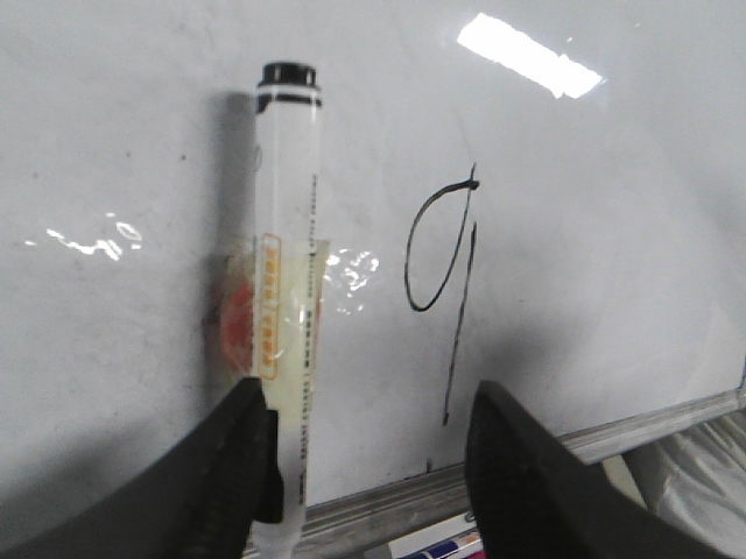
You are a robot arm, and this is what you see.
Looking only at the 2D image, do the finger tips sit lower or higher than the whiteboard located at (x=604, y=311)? lower
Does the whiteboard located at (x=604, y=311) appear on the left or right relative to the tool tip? right
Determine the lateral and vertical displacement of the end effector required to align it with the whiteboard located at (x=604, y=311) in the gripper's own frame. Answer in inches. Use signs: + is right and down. [4.6, 2.1]
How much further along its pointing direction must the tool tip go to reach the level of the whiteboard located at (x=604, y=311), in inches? 6.3
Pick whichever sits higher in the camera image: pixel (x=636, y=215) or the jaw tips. pixel (x=636, y=215)
